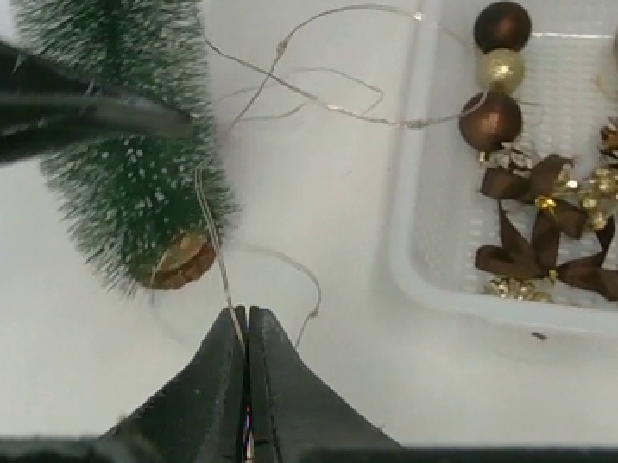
Move the brown bauble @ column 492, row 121, not the camera: which way, horizontally, gets it centred in the image?
Left

Is the brown bauble too wide for a 8 centimeters grip?
No

